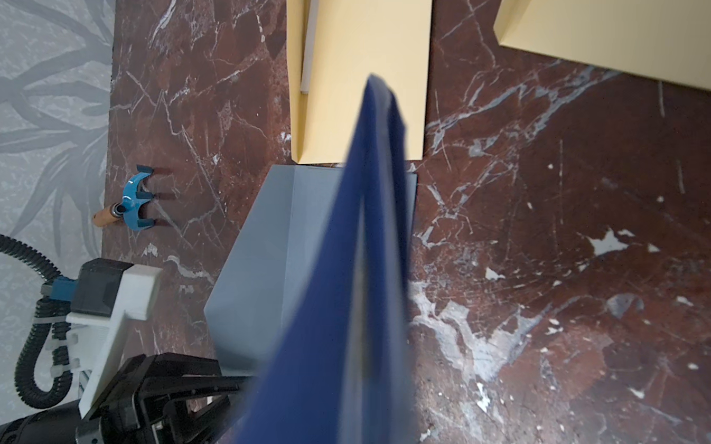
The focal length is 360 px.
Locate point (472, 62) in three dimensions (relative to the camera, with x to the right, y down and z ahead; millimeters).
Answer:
(61, -79, 183)

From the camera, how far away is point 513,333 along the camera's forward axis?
6.76 inches

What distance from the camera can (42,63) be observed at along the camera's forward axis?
585 mm

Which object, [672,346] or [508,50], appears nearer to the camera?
[672,346]

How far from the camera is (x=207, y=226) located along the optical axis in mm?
366

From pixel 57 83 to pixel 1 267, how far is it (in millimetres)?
299

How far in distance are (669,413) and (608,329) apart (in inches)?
1.24

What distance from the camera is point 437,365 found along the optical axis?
198 millimetres

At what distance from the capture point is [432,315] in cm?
19.9

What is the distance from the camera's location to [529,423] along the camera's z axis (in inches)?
6.61

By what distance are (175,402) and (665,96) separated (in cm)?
30.4

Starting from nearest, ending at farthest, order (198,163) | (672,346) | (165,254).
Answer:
(672,346) < (198,163) < (165,254)

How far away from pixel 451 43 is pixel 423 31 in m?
0.020

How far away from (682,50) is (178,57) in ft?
1.510

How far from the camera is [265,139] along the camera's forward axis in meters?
0.302

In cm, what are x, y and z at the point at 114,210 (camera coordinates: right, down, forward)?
(-34.5, -1.6, 51.1)

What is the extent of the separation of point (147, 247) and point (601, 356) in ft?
1.632

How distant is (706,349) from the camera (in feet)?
0.421

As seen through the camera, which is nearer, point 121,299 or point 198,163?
point 121,299

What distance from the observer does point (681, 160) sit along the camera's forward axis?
0.131m

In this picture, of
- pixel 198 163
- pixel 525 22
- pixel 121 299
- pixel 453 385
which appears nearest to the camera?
pixel 525 22

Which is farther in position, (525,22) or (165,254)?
(165,254)

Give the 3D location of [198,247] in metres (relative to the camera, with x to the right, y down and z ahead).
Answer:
(-0.166, 0.024, 0.379)
